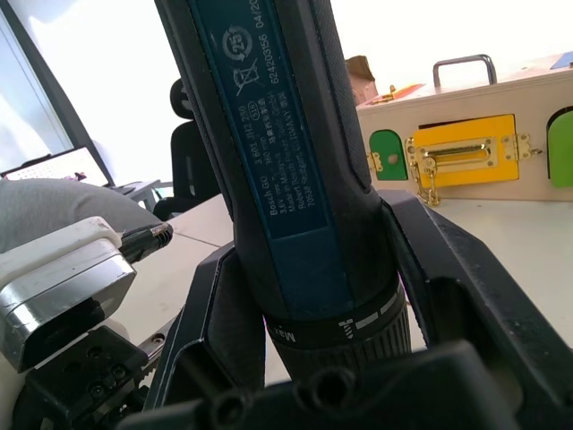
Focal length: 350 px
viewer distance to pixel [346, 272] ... 7.3 cm
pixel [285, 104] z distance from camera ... 6.4 cm
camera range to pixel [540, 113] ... 32.8 cm
